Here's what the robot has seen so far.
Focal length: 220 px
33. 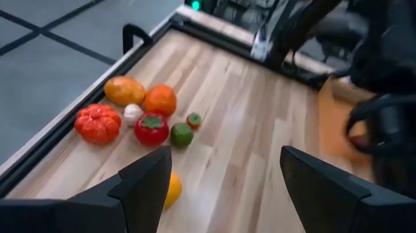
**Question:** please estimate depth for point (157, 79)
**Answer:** It's roughly 575 millimetres from the lens.

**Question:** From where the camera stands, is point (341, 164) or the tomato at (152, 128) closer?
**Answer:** The tomato at (152, 128) is nearer the lens.

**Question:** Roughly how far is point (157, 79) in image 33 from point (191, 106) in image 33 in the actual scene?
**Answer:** Close to 120 millimetres.

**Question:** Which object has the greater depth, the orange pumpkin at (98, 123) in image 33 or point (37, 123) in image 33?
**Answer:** Point (37, 123) in image 33 is further away.

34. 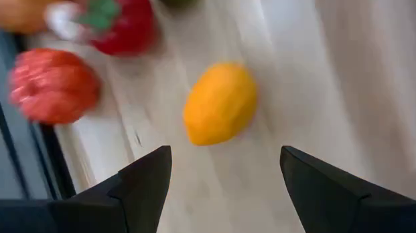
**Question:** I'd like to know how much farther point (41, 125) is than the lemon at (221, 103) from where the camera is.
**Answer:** Something like 90 millimetres.

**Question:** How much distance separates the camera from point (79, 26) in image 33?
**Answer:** 1972 millimetres.

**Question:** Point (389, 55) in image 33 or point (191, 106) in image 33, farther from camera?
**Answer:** Point (191, 106) in image 33.

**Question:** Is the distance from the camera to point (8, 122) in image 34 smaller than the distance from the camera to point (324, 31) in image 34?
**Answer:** No.

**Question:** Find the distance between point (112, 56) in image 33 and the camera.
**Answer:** About 1834 millimetres from the camera.

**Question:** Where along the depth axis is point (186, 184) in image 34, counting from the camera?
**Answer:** 239 millimetres from the camera.

